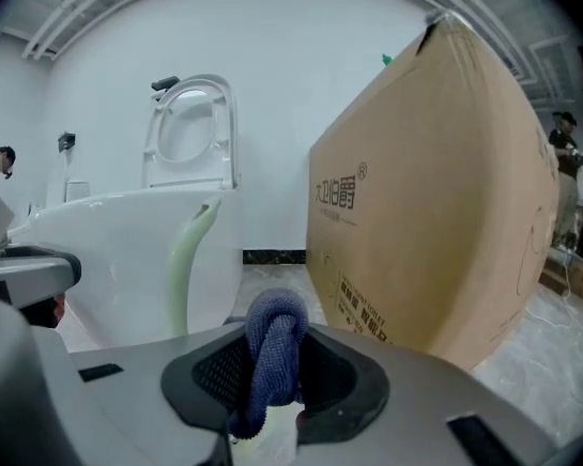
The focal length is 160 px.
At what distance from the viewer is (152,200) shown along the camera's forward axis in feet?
0.580

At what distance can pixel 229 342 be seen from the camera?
7.2 cm

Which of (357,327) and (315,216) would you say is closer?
(357,327)

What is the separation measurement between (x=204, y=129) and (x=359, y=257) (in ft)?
2.275

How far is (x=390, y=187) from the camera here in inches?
8.74

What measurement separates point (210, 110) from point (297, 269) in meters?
0.870

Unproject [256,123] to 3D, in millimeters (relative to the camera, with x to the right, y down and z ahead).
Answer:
(-173, -572, 742)

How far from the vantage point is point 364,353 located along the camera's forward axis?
60 millimetres

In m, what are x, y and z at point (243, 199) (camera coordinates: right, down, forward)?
(-0.254, -0.182, 0.830)

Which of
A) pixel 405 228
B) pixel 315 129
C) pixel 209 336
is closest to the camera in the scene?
pixel 209 336

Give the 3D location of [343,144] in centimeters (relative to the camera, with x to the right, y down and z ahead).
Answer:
(13.0, -21.5, 36.5)

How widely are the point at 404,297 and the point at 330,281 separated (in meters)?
0.308

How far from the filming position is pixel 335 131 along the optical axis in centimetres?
41.3

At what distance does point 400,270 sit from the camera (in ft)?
0.674

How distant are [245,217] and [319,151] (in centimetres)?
50.1

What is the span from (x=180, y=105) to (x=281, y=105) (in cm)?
49.4

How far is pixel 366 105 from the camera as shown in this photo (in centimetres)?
25.0

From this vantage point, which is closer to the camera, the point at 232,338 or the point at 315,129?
the point at 232,338

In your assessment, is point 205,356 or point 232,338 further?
point 232,338

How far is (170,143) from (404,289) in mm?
832

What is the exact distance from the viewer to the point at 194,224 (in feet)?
0.360

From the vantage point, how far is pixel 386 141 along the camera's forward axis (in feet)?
0.715

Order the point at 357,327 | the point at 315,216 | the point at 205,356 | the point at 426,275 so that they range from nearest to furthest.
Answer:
the point at 205,356
the point at 426,275
the point at 357,327
the point at 315,216
